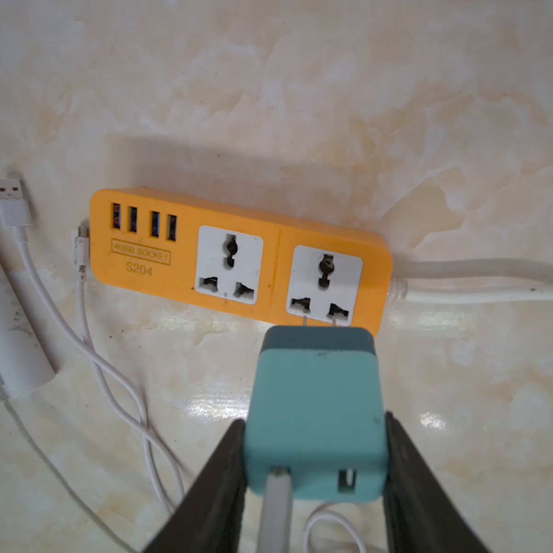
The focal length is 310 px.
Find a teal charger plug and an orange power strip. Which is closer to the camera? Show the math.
Teal charger plug: at (316, 415), depth: about 8.6 cm
Orange power strip: at (279, 269), depth: about 15.2 cm
Comparison: 8.6 < 15.2
Closer: teal charger plug
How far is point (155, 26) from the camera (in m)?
0.167
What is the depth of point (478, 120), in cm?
15.6
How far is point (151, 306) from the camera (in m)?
0.202
